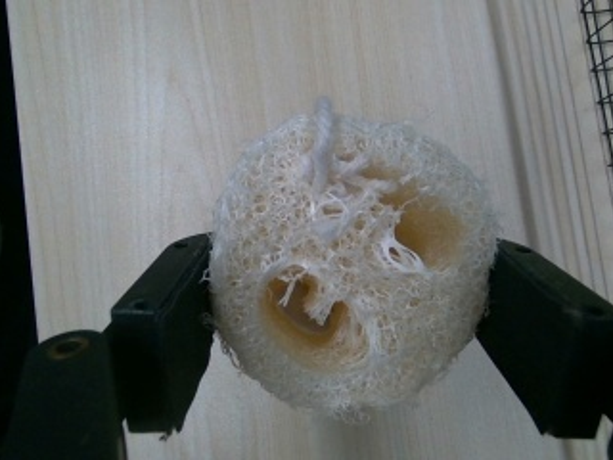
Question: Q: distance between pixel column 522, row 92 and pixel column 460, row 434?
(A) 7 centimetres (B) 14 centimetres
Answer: (B) 14 centimetres

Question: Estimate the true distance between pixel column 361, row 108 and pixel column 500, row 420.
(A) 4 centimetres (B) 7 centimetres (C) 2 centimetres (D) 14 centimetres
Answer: (D) 14 centimetres

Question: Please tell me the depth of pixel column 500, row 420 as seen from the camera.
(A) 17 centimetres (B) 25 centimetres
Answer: (A) 17 centimetres

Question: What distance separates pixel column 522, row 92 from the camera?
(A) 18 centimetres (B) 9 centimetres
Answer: (A) 18 centimetres

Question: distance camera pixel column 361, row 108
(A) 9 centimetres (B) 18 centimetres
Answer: (B) 18 centimetres

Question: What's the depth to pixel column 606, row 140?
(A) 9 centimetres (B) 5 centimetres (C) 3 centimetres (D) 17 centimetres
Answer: (D) 17 centimetres

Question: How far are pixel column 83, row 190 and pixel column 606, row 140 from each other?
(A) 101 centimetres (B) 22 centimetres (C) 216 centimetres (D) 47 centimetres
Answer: (B) 22 centimetres

